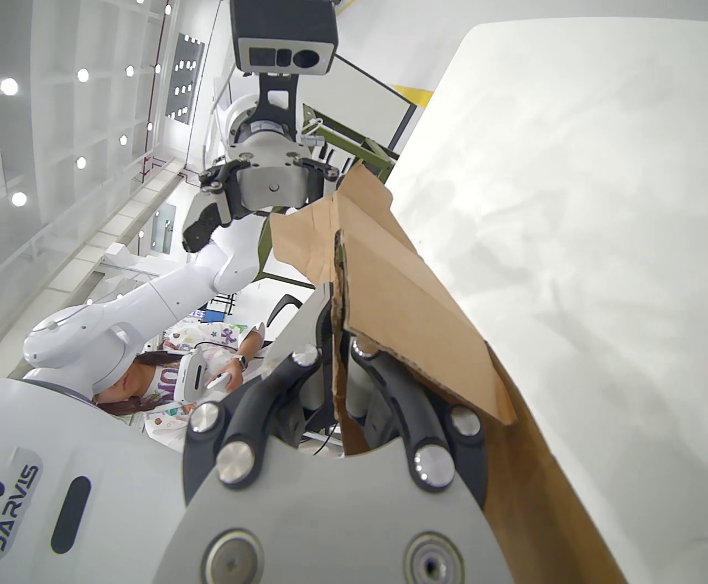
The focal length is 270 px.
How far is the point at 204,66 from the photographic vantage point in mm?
5170

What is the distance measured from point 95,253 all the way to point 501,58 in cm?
651.9

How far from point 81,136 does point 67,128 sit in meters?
0.322

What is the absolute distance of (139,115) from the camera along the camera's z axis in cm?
546.9

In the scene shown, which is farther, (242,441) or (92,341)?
(92,341)

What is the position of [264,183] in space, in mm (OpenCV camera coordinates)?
(-66, -80, 217)

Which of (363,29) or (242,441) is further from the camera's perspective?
(363,29)

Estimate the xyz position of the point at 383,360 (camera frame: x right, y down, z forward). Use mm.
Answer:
(12, 25, 81)

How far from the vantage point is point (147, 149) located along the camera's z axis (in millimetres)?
5821

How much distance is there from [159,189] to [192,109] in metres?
1.910

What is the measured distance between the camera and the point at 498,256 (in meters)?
0.321

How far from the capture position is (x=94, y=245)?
4.778 m

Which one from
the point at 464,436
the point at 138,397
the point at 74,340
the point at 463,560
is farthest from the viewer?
the point at 138,397

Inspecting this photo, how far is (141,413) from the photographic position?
2.601ft

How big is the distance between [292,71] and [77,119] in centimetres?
649.0

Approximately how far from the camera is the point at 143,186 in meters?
5.746

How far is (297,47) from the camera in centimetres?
16.1

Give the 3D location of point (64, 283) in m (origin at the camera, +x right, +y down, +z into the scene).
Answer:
(-4.660, 0.065, 4.120)

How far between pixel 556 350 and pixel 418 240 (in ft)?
0.896

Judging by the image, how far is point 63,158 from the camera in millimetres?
4052

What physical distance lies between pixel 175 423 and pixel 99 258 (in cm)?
557.8

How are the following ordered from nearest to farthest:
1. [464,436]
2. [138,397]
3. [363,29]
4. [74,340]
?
[464,436]
[74,340]
[138,397]
[363,29]

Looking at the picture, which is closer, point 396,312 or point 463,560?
point 463,560
